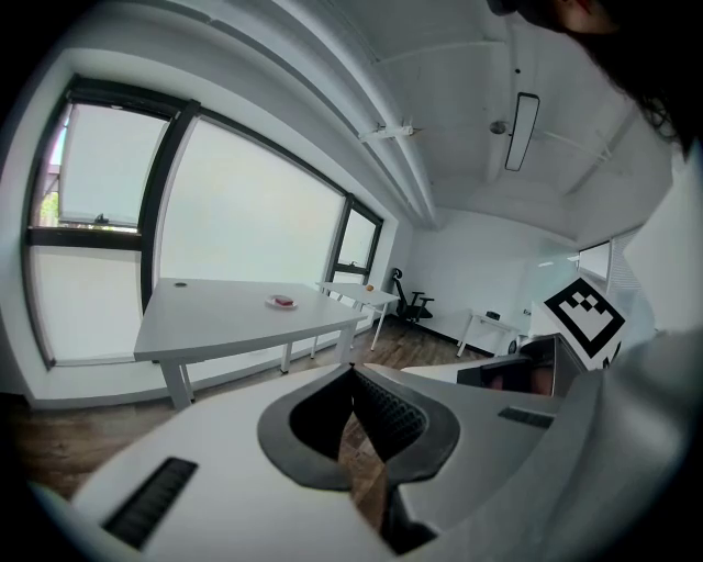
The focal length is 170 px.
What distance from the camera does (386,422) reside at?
7.1cm

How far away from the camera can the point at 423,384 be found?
0.07m

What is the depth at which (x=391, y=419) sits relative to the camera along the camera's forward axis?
6.7cm

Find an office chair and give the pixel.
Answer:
[411, 312]

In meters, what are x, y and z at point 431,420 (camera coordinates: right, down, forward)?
(0.030, 0.053, 0.048)

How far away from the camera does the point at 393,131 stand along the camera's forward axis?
2.823 feet

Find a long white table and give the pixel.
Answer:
(220, 312)

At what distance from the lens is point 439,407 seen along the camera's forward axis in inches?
2.13

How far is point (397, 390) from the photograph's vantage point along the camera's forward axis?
70 millimetres

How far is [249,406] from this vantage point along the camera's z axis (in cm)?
5.3

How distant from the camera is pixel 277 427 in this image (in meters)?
0.04

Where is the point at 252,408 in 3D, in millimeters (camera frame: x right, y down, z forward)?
(-41, 53, 52)
